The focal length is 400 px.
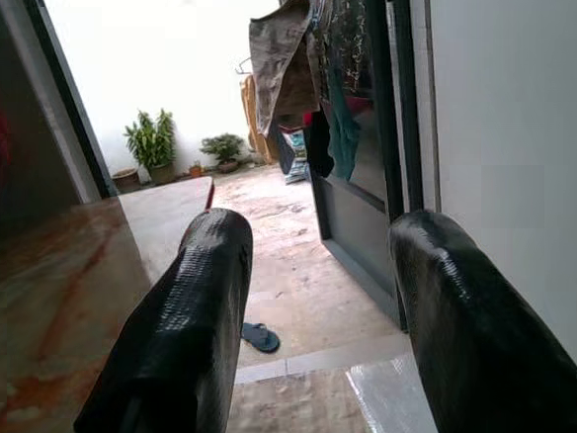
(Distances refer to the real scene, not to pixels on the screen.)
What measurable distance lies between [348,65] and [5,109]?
0.863 meters

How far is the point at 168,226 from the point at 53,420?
35.1 cm

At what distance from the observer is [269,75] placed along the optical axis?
1.285 metres

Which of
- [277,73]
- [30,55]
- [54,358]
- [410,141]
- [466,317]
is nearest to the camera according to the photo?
[466,317]

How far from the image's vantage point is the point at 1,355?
0.369m

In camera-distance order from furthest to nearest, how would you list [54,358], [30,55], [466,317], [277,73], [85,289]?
[277,73] → [30,55] → [85,289] → [54,358] → [466,317]

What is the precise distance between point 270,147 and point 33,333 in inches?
40.03

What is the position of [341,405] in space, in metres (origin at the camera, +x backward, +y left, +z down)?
(-1.132, -0.149, 0.538)

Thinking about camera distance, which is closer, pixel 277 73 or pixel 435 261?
pixel 435 261

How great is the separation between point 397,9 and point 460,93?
27.7 cm

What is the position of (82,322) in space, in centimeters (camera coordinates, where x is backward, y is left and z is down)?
(-39.3, 20.2, 10.4)

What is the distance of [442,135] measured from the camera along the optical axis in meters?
0.944

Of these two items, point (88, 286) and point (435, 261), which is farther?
point (88, 286)

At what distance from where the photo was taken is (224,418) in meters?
0.076

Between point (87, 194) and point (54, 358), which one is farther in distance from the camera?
point (87, 194)

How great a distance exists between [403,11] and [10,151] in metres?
0.943

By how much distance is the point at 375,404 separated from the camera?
3.643ft

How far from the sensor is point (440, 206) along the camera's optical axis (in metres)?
1.028

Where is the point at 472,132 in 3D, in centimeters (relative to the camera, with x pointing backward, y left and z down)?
(-80.8, -37.7, -17.1)

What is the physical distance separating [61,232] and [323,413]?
0.827m

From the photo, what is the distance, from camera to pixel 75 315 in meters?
0.408

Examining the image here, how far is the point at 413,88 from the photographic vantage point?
101.5 cm

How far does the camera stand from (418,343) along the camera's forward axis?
0.282 feet
